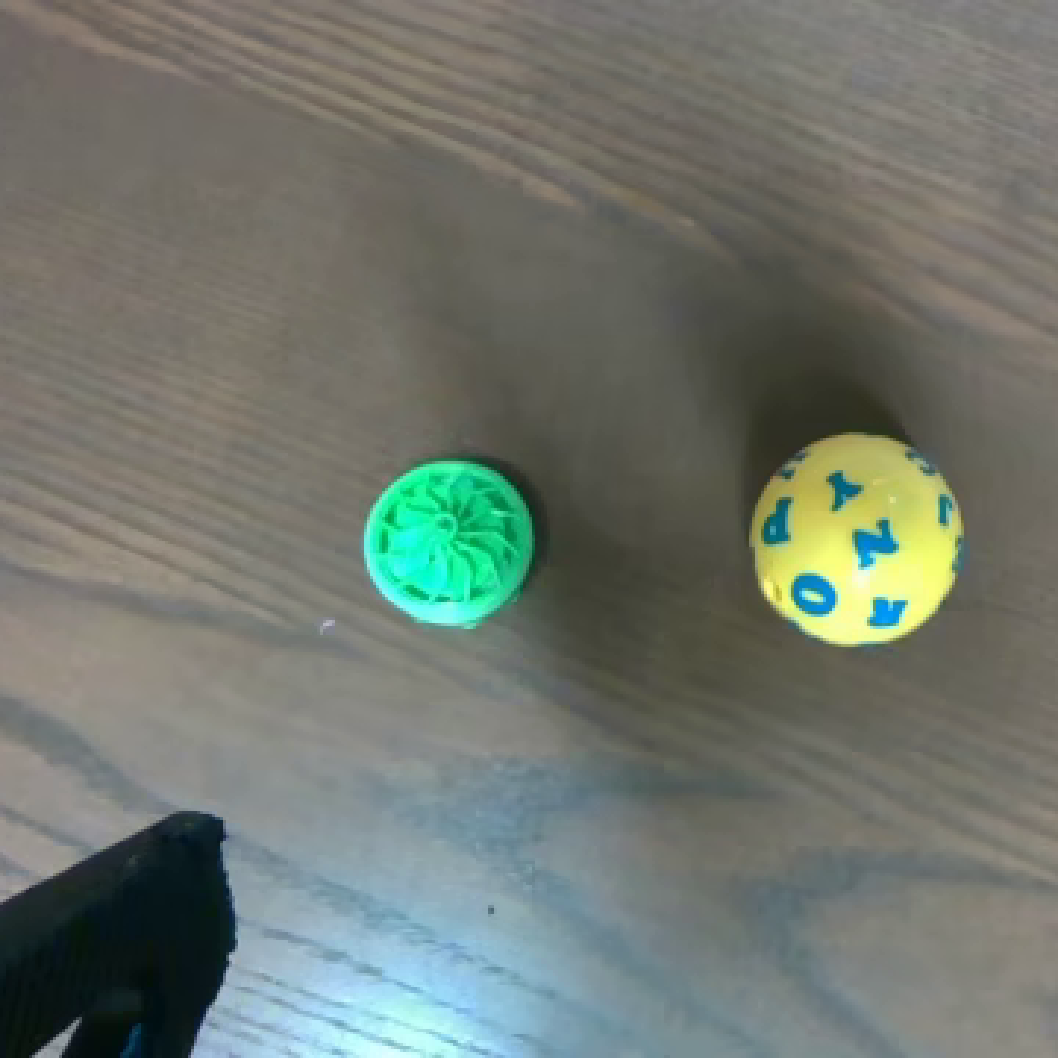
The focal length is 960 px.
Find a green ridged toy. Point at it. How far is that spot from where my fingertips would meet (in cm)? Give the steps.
Where the fingertips would meet: at (662, 867), depth: about 9.5 cm
Green ridged toy: at (451, 518), depth: about 29.5 cm
Ahead = object depth - fingertip depth = 29.5 - 9.5 = 20.0 cm
Right of the fingertips: about -6.7 cm
Down from the fingertips: about -3.7 cm
Total distance = sqrt(ahead^2 + right^2 + down^2) = sqrt(20.0^2 + (-6.7)^2 + (-3.7)^2) = 21.4 cm
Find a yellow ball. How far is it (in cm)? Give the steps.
Location: (856, 530)
Opposite edges: (753, 540), (962, 540)
Apparent size = 962 - 753 = 209 px
Real size: about 6.1 cm
Depth = focal length * real size / apparent size = 960 * 6.1 / 209 = 28.0 cm
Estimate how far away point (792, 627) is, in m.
0.33
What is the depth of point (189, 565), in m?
0.31
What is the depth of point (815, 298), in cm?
35.9
